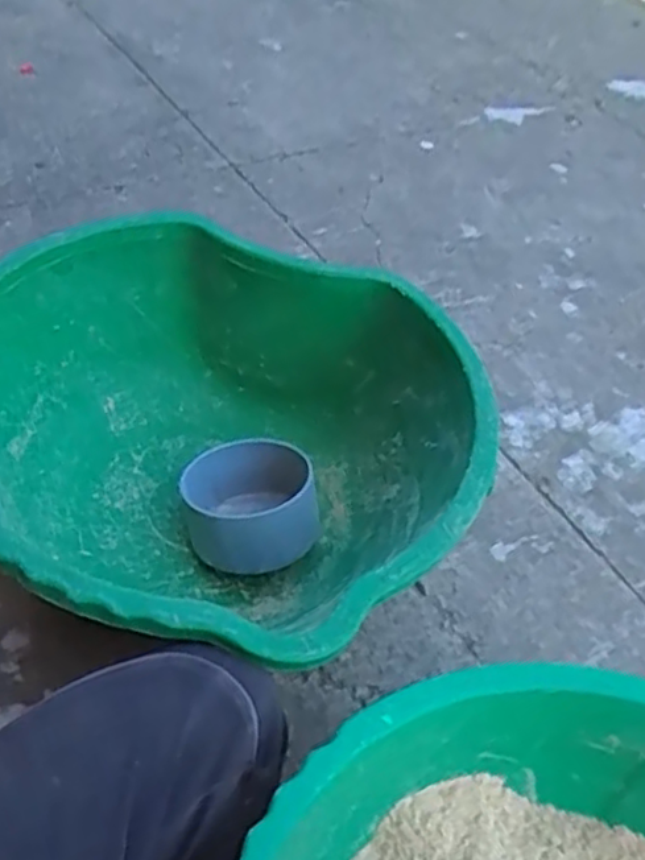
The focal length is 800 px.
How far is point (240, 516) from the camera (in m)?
0.692
